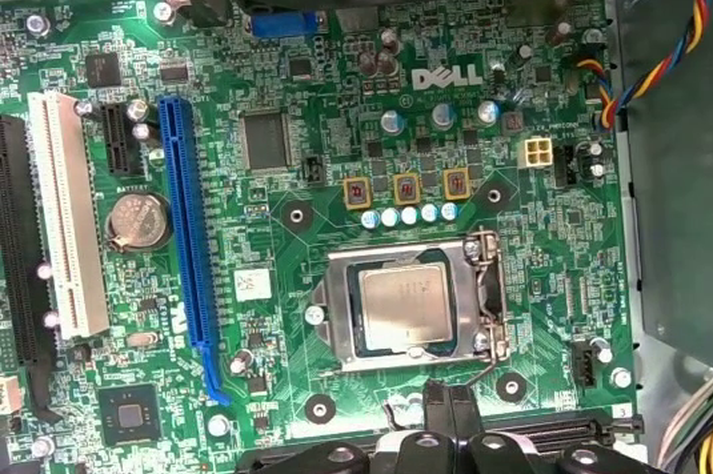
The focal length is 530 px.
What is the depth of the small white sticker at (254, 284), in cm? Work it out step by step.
Actual size ≈ 1.3 cm
Edge pixels: (236, 286), (269, 283)
Apparent size = √((269 − 236)² + (286 − 283)²) = 33 px
Distance = focal length × actual size / apparent size = 530 × 1.3 / 33 = 20.9 cm
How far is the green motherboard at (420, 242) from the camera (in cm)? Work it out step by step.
Actual size ≈ 19.9 cm
Edge pixels: (102, 267), (621, 227)
Apparent size = √((621 − 102)² + (267 − 227)²) = 521 px
Distance = focal length × actual size / apparent size = 530 × 19.9 / 521 = 20.2 cm
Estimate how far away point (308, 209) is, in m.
0.20
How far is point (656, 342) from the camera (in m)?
0.22
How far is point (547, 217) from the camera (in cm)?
20.3
